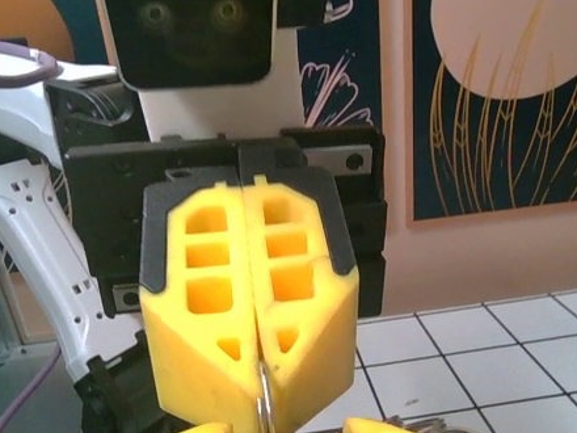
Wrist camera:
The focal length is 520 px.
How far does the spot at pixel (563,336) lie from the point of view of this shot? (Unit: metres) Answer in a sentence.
In this image, the depth of the spot at pixel (563,336) is roughly 0.651 m.

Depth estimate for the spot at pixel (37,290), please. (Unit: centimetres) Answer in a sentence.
The z-distance from the camera to the spot at pixel (37,290) is 43.0 cm.

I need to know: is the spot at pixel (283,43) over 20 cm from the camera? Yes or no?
No.

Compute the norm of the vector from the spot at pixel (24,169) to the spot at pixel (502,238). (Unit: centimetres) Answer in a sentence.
The spot at pixel (502,238) lies at a distance from the spot at pixel (24,169) of about 66.2 cm.

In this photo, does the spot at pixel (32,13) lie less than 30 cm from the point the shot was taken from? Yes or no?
No.

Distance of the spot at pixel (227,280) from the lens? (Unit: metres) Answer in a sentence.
Looking through the camera, the spot at pixel (227,280) is about 0.119 m away.

